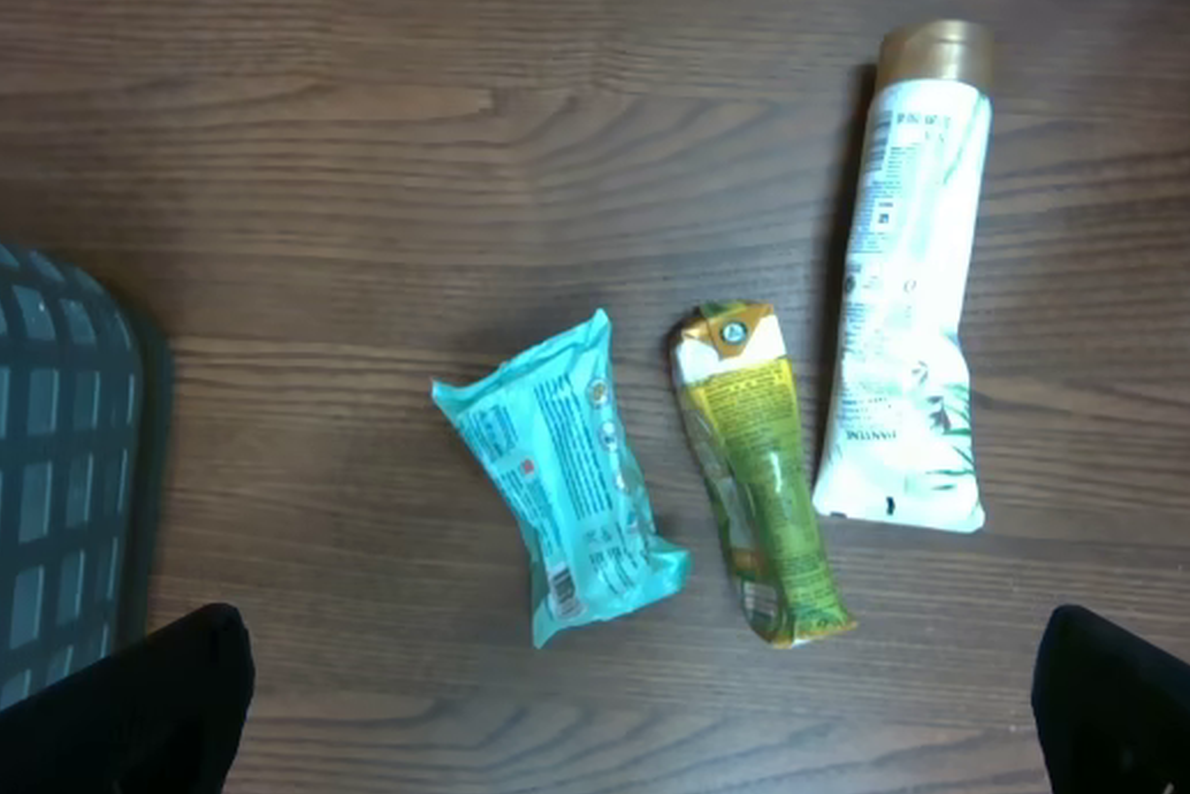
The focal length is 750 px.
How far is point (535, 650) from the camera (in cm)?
34.7
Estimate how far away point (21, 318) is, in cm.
24.4
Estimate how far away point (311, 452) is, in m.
0.350
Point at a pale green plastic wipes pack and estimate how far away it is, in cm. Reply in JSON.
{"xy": [537, 420], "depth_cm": 31.6}
